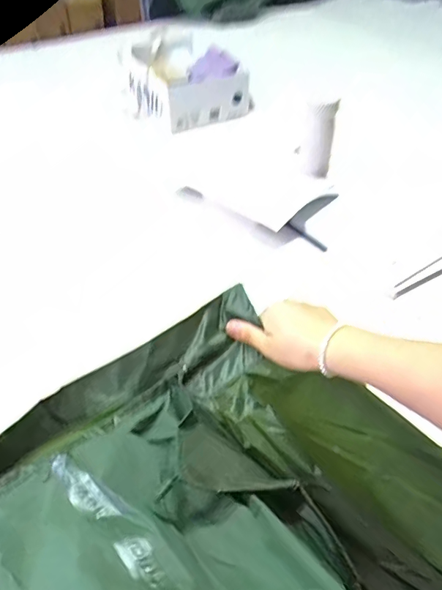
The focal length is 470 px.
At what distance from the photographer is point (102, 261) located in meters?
0.972

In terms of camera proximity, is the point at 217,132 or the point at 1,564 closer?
the point at 1,564

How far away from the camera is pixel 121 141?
123.2 cm

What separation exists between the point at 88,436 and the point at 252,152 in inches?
34.31

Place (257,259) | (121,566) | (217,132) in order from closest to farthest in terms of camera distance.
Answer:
(121,566) < (257,259) < (217,132)

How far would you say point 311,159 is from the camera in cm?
101.7

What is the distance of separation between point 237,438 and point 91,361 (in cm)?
61.7

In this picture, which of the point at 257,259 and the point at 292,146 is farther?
the point at 292,146

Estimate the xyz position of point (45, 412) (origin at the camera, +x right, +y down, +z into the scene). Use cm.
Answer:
(-15.1, 10.0, 40.4)

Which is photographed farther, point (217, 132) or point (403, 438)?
point (217, 132)

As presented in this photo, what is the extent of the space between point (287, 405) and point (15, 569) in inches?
11.00

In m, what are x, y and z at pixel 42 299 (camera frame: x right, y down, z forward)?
(-0.363, 0.010, 0.962)

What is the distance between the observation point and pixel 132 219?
952mm

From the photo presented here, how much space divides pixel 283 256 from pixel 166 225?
0.244m

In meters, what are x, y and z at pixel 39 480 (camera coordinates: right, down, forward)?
(-0.136, 0.139, 0.354)

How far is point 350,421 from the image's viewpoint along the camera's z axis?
47.1 centimetres

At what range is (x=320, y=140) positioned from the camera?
38.24 inches

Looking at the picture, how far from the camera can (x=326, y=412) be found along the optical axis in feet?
1.569

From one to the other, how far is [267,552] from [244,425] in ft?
0.358

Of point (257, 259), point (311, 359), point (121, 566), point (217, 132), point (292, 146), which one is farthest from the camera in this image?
point (217, 132)

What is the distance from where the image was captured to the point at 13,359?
3.109 feet

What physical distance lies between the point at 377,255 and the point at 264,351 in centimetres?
45.1

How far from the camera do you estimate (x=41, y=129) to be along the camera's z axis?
1.336m
